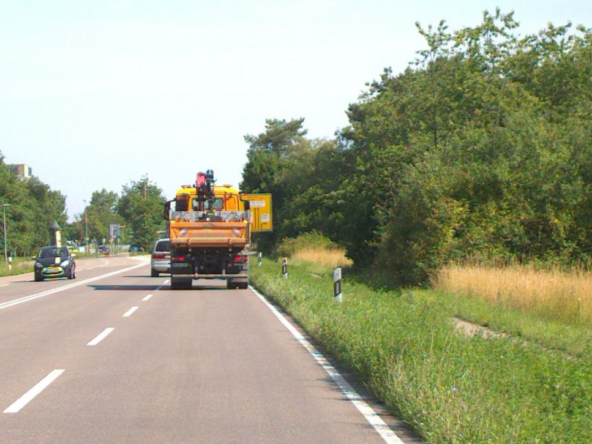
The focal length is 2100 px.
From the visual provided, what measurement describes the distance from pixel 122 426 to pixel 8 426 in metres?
0.95

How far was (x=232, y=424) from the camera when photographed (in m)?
17.5

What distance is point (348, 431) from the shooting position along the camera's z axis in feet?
55.0

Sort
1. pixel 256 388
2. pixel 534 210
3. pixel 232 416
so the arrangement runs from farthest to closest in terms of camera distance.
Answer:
pixel 534 210 > pixel 256 388 > pixel 232 416

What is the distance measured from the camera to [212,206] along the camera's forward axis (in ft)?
229

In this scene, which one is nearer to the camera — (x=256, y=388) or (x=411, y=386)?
(x=411, y=386)

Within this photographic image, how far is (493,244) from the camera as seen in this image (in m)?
56.4

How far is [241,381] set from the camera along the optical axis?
22224mm

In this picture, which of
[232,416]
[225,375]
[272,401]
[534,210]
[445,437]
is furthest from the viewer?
[534,210]

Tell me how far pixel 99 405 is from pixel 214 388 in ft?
7.66

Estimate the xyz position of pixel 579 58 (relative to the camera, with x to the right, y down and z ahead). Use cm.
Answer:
(1076, -616, 8020)

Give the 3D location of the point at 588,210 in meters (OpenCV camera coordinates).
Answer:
(7.76, -0.30, 55.97)

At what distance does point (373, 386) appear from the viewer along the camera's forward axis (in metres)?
21.4

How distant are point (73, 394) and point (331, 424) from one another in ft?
11.8

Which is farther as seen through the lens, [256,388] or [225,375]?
[225,375]

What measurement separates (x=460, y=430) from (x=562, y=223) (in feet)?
138

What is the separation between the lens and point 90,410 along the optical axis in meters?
18.5

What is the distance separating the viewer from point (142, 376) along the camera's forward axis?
76.4 feet

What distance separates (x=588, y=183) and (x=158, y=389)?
36020mm

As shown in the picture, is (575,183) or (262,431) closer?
(262,431)

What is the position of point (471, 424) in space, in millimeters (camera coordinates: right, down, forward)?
(1193, 1370, 14341)

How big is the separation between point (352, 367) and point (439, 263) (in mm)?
32242

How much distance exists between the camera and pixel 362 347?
82.6 ft
